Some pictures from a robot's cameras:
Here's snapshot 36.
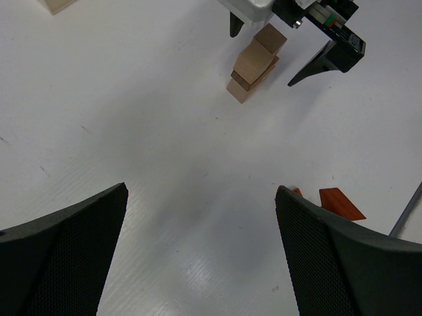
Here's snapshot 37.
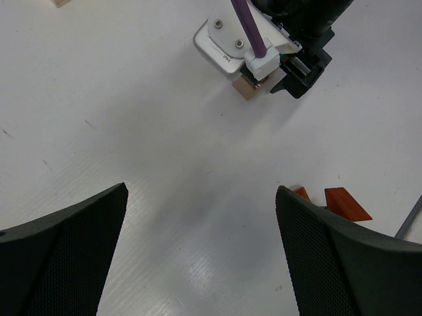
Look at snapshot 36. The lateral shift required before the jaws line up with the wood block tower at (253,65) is 51 millimeters to the right.
